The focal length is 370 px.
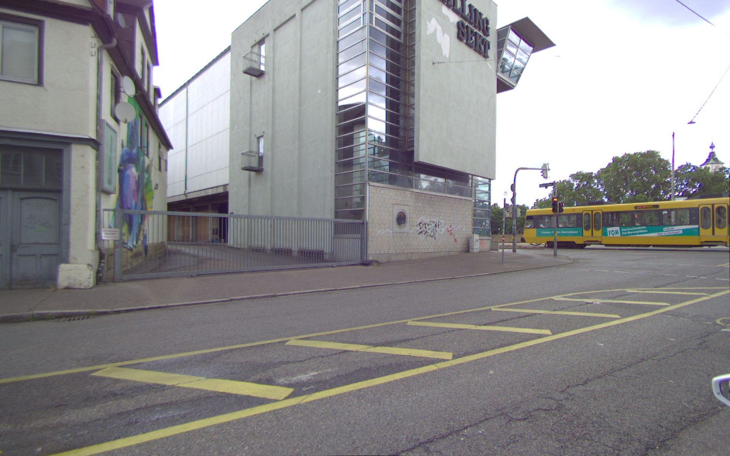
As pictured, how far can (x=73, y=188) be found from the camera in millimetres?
9361

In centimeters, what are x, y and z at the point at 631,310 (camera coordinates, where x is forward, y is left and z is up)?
(685, -483, -141)

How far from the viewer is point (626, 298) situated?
7.91 meters

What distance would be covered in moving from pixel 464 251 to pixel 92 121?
17.8m

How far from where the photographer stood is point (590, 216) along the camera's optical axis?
30.4 meters

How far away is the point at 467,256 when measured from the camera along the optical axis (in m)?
19.0

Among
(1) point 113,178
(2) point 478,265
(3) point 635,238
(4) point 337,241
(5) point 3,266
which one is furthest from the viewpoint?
(3) point 635,238

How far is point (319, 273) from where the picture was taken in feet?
42.3

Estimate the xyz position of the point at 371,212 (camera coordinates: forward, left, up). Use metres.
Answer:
(17.88, -0.17, 0.84)

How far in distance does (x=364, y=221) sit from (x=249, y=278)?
7167 mm

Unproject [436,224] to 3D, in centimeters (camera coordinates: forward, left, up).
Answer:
(2158, -396, 37)

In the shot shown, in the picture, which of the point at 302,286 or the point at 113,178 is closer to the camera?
the point at 302,286

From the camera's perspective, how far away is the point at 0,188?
8.99m

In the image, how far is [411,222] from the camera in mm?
20010

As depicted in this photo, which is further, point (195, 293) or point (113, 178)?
point (113, 178)

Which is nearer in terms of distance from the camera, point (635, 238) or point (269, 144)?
point (269, 144)

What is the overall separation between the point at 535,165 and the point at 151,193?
26.1m

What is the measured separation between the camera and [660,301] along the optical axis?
7.75 metres

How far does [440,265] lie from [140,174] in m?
13.5

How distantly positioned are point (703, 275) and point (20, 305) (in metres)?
16.8

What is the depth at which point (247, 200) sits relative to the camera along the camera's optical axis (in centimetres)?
2551

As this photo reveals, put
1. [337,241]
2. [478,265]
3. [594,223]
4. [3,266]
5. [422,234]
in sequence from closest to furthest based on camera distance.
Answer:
[3,266] < [478,265] < [337,241] < [422,234] < [594,223]

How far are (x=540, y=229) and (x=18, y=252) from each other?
112 feet
